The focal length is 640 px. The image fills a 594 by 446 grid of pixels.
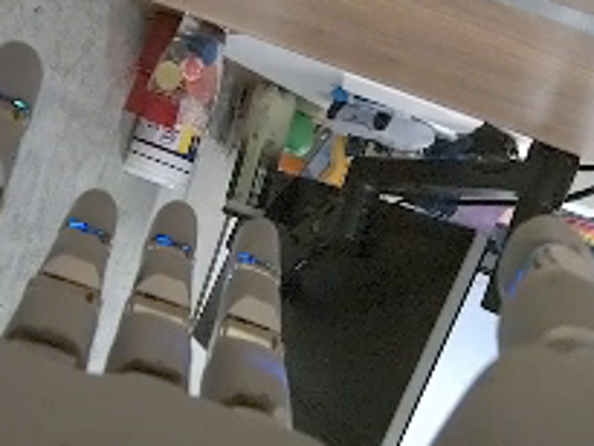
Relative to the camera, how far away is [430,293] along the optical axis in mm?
853

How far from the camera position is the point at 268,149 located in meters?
1.12

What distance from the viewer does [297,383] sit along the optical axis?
0.98 metres

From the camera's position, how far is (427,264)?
877 millimetres

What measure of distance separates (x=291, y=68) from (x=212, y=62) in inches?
5.04

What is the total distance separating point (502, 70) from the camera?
1.420 feet

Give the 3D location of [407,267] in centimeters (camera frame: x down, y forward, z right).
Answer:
(5.8, 90.3, 15.2)

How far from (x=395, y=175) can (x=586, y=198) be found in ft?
0.68

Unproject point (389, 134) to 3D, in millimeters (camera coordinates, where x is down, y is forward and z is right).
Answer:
(-115, 916, 129)

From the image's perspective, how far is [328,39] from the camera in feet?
1.65

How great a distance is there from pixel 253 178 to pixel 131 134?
0.710 feet

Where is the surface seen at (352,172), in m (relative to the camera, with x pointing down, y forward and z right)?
(-0.058, 0.807, 0.067)

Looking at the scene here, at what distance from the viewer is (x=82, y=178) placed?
91.8 cm

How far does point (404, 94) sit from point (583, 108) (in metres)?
0.18

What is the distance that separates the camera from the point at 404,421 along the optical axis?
0.82m

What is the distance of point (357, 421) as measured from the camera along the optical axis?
862 mm
